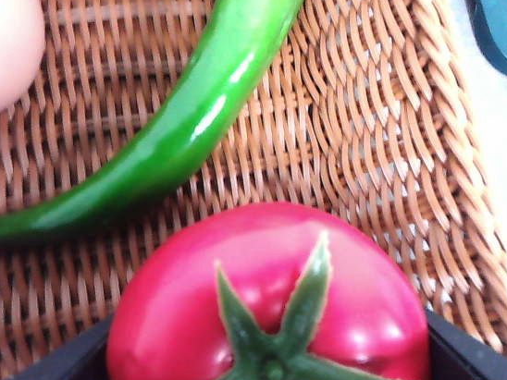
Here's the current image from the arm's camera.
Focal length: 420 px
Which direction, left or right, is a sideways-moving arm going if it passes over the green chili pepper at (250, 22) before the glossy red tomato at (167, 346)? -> Left.
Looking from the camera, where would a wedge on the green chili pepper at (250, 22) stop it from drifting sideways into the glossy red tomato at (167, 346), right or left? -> Left.
